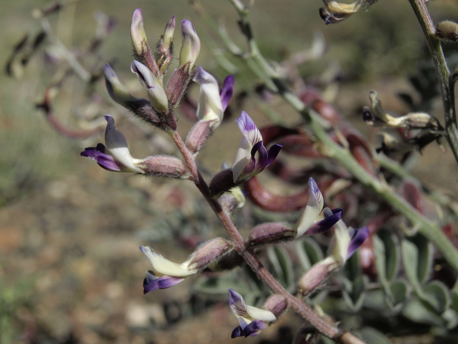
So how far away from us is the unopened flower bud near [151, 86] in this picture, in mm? About 90 mm.
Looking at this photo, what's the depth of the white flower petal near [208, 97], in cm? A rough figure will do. About 11 cm.
